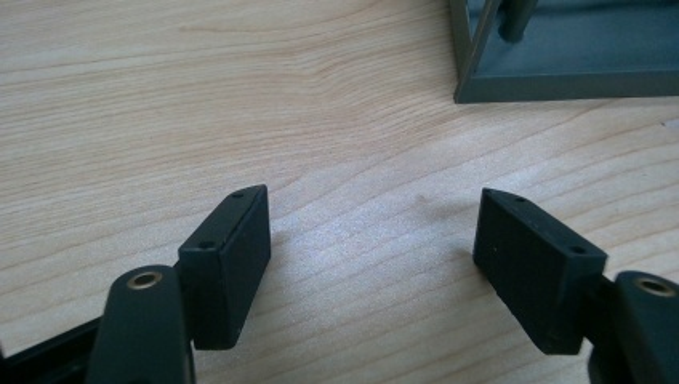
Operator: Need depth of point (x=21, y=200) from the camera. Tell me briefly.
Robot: Roughly 4.6 inches.
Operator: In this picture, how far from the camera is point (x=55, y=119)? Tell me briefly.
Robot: Maybe 5.3 inches.
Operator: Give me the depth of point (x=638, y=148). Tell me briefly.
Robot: Close to 5.1 inches.
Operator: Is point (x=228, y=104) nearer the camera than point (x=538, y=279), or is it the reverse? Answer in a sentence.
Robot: That would be point (x=538, y=279).
